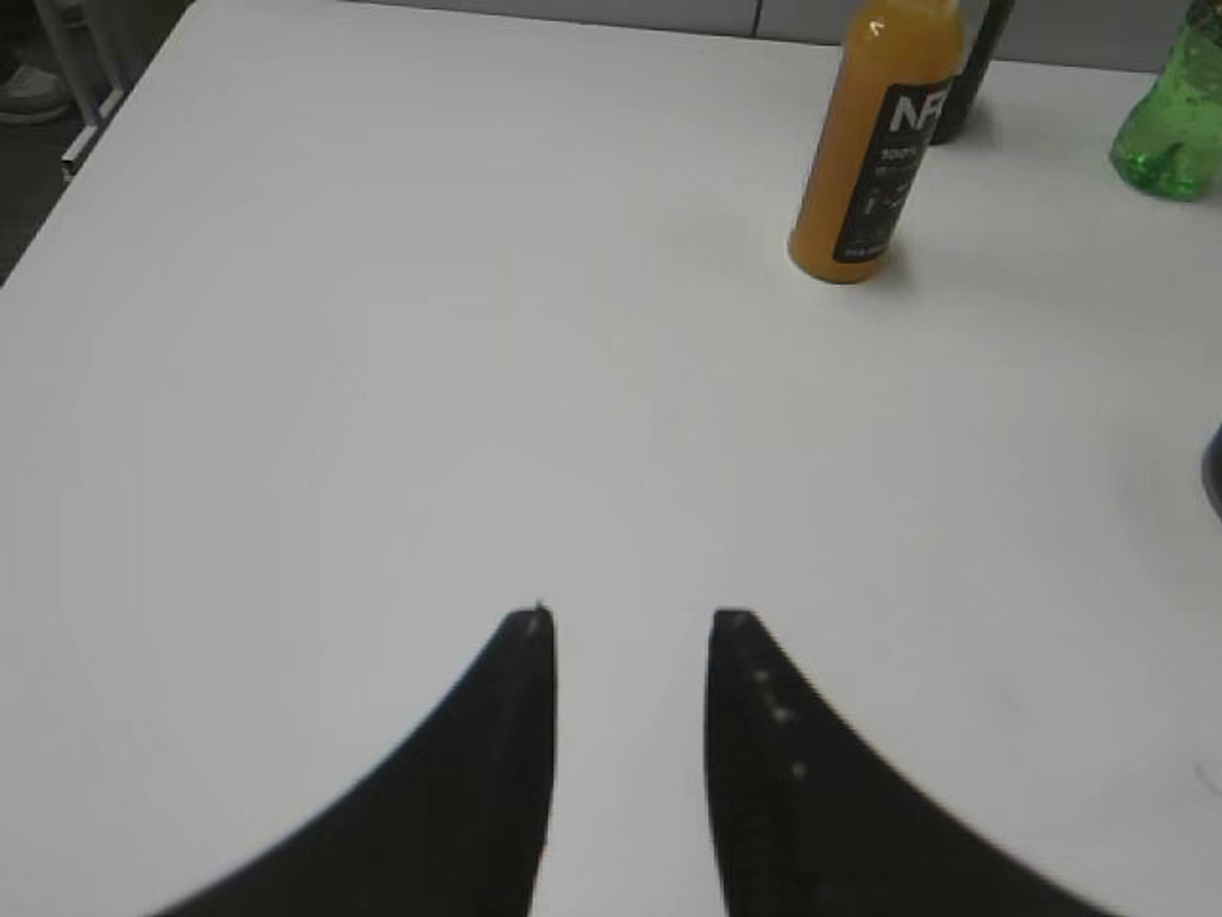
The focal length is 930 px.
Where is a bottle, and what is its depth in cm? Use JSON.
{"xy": [902, 42], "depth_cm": 38.5}
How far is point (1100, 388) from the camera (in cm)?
44.1
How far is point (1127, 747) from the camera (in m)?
0.331
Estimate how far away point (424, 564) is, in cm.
37.0
